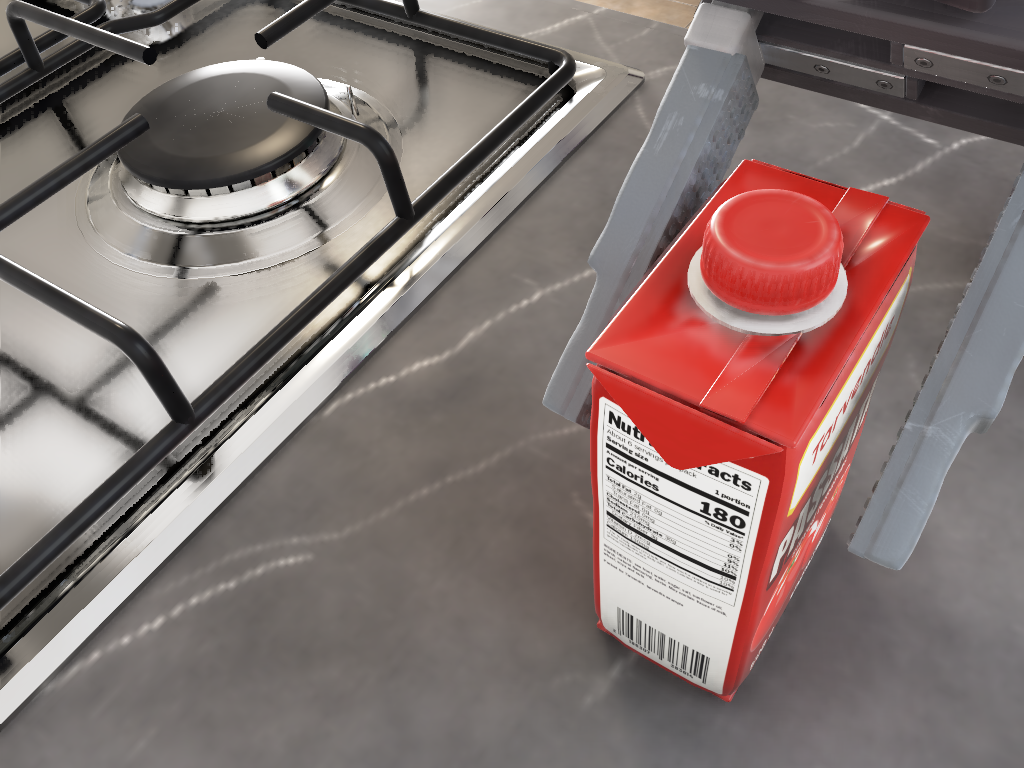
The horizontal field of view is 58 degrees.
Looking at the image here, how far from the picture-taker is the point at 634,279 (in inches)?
8.83

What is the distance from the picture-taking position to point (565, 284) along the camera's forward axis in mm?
373

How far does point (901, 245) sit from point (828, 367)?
1.56 inches

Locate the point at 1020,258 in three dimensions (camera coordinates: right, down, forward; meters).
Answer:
(0.105, -0.026, 0.192)

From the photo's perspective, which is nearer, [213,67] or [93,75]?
[213,67]

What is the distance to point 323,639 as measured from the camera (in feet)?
0.923

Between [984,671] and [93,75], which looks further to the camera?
[93,75]

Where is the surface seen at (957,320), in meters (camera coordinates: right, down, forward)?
(0.094, -0.013, 0.195)

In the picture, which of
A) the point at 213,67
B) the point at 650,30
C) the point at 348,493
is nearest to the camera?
the point at 348,493

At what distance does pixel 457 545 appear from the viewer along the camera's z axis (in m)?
0.299

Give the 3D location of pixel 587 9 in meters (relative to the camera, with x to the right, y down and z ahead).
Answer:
(0.042, -0.206, 0.512)

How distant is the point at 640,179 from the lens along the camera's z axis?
22.8cm

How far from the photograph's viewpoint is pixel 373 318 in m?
0.360

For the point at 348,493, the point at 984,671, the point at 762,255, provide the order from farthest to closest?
the point at 348,493
the point at 984,671
the point at 762,255

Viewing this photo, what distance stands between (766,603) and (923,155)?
26.7cm

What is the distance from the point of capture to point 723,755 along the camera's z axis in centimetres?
25.0

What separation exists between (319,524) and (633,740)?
0.401 feet

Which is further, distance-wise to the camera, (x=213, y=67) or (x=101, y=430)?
(x=213, y=67)

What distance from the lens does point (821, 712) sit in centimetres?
25.5

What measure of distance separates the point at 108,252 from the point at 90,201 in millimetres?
39

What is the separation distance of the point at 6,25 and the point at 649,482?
532 mm

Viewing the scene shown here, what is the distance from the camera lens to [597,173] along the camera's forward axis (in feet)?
1.369

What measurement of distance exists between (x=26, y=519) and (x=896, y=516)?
274mm
